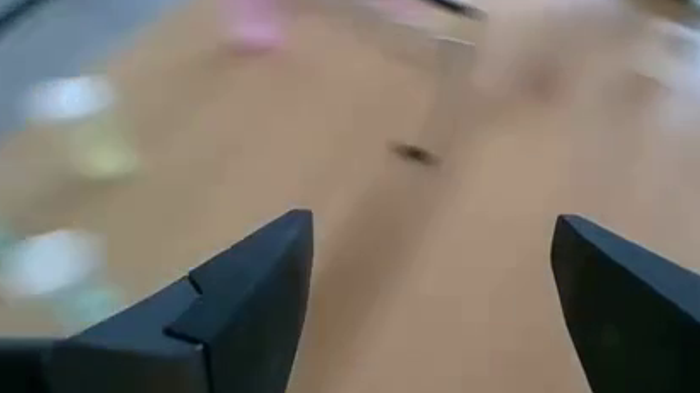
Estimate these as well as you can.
<question>How far ahead of your fingertips is the bottles located at (x=58, y=101), counting only the way the gripper faces in cm?</question>
<answer>17.9</answer>
<question>Can you confirm the bottles located at (x=58, y=101) lies to the right of the end effector? Answer yes or no.</question>
<answer>No</answer>
